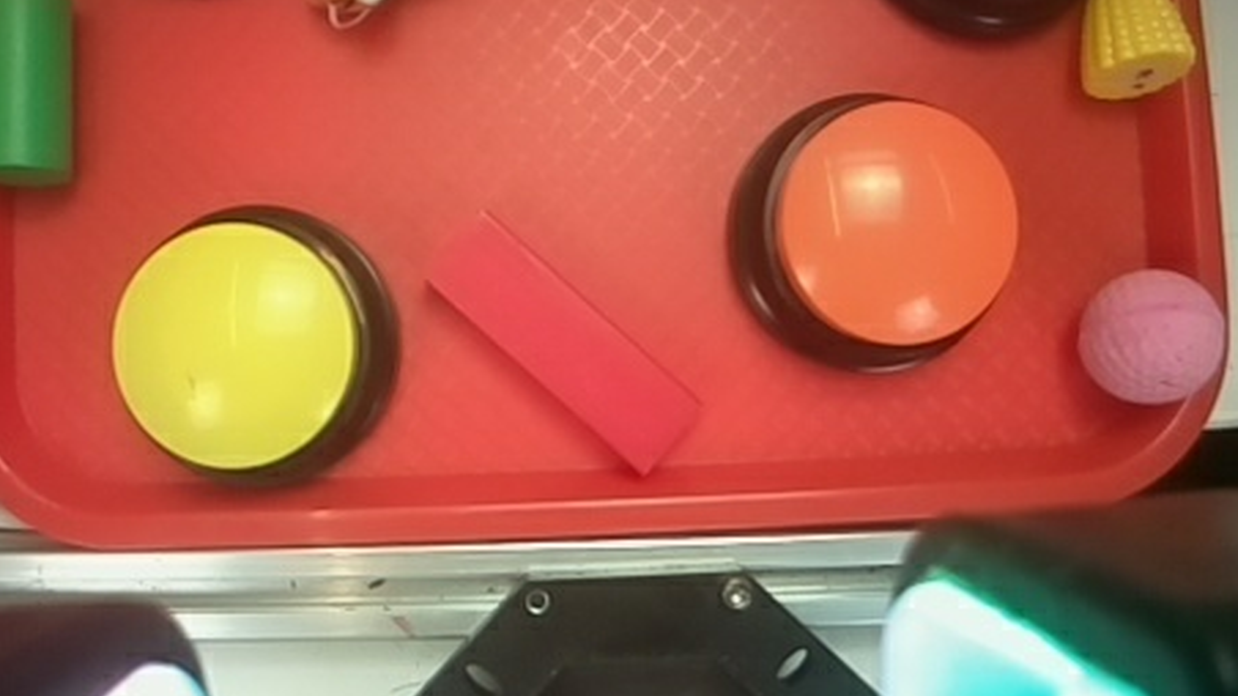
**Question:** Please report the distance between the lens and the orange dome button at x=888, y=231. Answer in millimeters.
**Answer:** 261 mm

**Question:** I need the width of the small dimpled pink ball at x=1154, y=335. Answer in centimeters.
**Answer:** 4.2 cm

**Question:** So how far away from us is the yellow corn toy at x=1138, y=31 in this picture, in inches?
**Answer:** 10.8 in

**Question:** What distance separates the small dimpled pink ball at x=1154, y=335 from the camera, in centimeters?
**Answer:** 26.0 cm

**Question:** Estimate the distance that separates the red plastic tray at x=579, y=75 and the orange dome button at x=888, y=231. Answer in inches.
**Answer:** 4.4 in

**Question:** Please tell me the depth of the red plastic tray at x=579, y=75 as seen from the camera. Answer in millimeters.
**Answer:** 297 mm

